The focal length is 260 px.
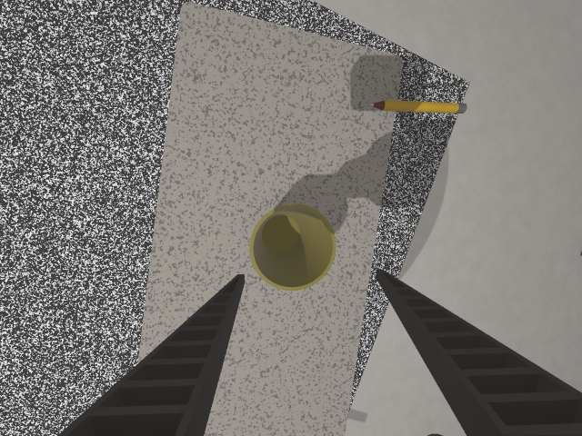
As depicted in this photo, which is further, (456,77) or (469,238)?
(469,238)

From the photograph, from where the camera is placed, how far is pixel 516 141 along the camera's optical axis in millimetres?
1072

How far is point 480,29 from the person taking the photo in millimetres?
1015

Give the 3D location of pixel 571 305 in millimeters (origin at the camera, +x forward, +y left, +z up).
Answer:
(1169, -1259, -394)

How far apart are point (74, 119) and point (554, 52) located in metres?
1.642

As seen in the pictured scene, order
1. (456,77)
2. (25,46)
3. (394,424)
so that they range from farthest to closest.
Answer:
(394,424), (456,77), (25,46)

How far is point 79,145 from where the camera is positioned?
0.265 m

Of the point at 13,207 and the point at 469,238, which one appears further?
the point at 469,238

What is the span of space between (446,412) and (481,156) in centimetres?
108.0

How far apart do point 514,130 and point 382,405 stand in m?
1.244

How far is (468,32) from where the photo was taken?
3.307 feet

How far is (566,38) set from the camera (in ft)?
3.538

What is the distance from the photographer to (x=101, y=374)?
11.11 inches

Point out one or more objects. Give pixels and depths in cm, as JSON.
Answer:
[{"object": "marker", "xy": [420, 106], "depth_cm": 30.7}, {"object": "cup", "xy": [293, 247], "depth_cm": 30.1}]

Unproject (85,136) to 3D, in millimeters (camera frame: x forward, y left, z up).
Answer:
(266, 210, 83)

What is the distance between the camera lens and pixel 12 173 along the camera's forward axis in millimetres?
258

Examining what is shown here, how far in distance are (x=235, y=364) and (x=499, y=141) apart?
1281mm

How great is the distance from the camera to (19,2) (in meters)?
0.250
